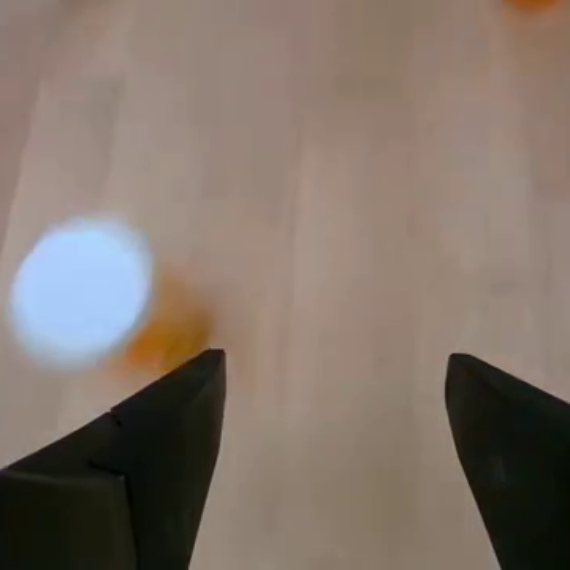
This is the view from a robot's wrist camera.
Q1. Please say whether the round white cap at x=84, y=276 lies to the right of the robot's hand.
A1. No

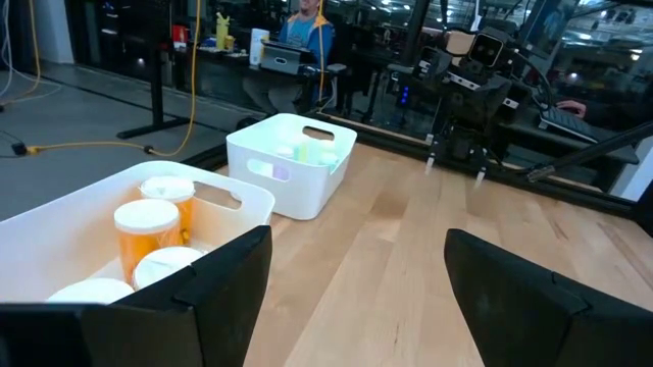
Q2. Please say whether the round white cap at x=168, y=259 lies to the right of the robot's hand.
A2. No

